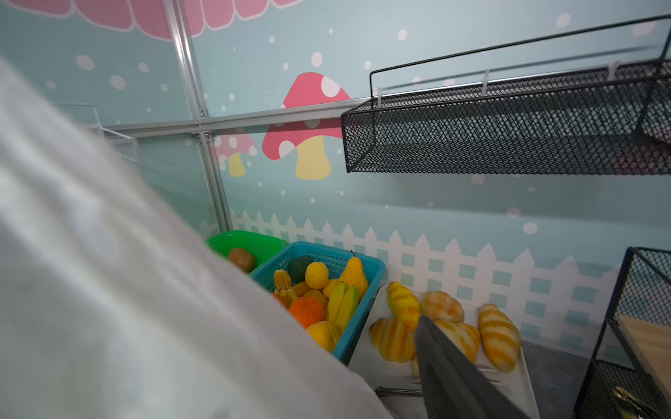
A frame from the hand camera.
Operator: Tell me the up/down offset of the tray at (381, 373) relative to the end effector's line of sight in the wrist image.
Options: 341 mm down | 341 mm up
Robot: 341 mm down
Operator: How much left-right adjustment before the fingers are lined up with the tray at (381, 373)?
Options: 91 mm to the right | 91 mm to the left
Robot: 91 mm to the right
